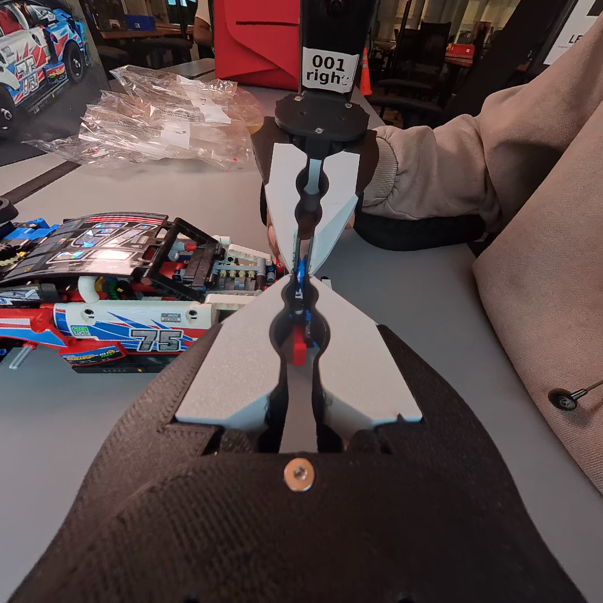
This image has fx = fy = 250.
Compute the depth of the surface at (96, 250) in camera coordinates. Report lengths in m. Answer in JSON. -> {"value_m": 0.163}
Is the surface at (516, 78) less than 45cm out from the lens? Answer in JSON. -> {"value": false}
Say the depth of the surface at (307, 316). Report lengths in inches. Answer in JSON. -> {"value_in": 6.7}
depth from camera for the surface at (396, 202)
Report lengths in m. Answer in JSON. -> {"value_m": 0.307}
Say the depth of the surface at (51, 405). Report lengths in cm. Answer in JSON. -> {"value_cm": 16.3}
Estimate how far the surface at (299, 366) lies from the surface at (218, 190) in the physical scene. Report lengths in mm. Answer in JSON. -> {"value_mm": 322}
